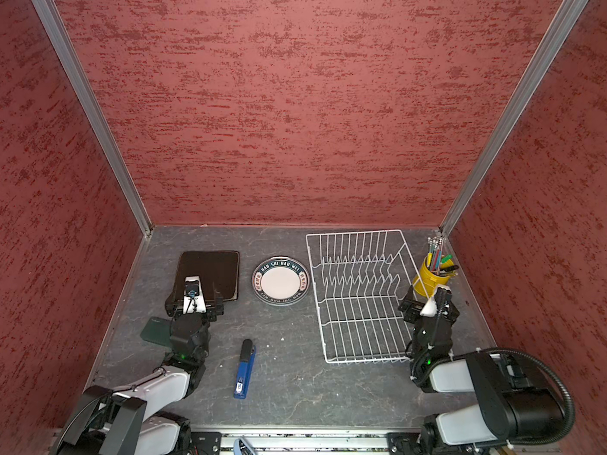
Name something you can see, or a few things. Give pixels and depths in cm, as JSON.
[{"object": "blue black stapler", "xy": [248, 350], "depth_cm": 87.1}, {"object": "green sponge", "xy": [169, 332], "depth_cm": 63.5}, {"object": "white wire dish rack", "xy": [362, 294], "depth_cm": 102.0}, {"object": "blue white clip", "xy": [242, 452], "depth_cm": 72.7}, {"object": "pens in cup", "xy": [439, 263], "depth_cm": 100.5}]
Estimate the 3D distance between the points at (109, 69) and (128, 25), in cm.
13.5
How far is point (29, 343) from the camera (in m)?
0.690
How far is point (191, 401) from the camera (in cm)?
82.7
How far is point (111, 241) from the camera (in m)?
1.030
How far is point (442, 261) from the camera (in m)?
1.008
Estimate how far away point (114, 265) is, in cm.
105.5
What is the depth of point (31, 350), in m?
0.700
